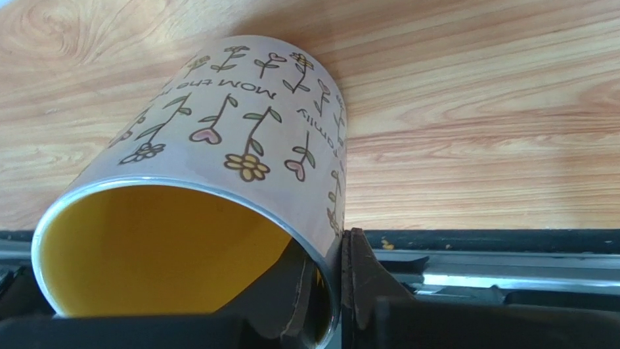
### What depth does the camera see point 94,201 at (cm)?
Approximately 13.8 cm.

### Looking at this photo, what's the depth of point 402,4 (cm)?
Depth: 17.0 cm.

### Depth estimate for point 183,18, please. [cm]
That's 21.3 cm.

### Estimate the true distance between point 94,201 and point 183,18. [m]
roughly 0.114 m

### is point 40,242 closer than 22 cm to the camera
yes

